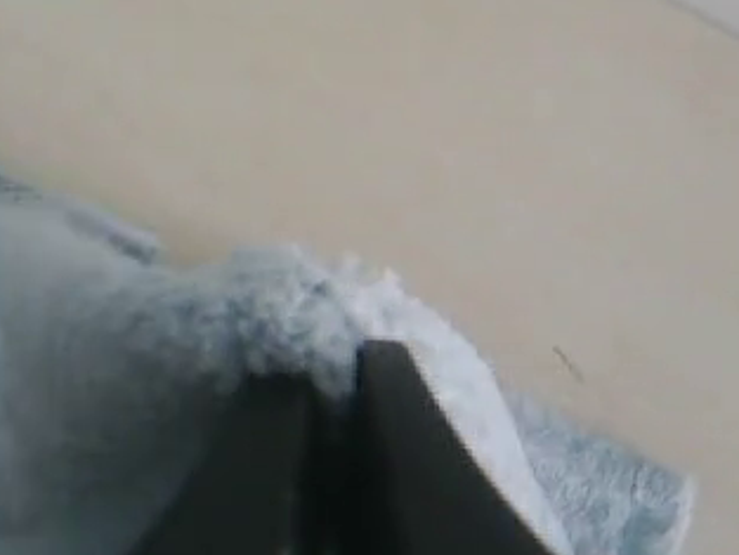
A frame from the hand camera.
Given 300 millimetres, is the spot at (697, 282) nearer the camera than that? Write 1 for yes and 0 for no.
0
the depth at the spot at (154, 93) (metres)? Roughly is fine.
Approx. 0.56 metres
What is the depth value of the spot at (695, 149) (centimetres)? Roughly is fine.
Approx. 59 centimetres
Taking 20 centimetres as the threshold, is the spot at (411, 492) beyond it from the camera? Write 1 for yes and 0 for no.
0
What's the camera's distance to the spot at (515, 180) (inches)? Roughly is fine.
Approx. 22 inches
